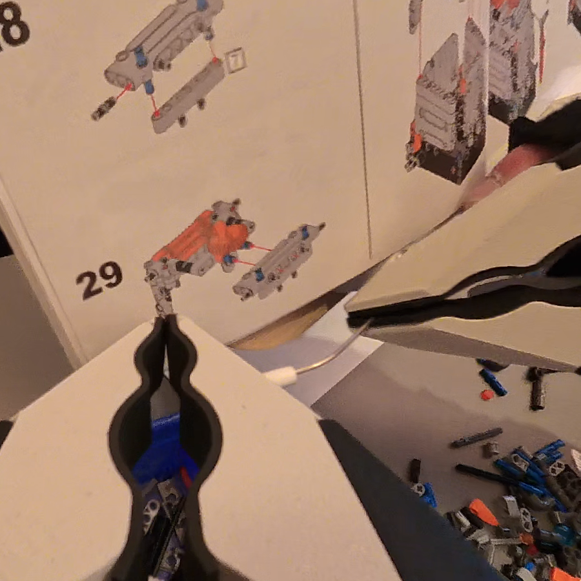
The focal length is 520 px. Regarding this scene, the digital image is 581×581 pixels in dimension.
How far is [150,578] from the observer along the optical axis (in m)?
0.238

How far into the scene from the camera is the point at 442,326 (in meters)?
0.169

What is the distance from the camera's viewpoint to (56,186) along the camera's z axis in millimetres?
118

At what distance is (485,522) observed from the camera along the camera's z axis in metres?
0.368

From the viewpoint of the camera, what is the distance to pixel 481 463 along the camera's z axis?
39.4 cm

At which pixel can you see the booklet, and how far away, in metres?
[153, 91], 0.124 metres

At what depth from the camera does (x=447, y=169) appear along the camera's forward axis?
0.195 metres

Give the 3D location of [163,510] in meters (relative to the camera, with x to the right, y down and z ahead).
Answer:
(-0.074, 0.128, 0.274)

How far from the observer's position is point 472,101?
0.644 ft

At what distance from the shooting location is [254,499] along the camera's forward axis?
7.6 cm
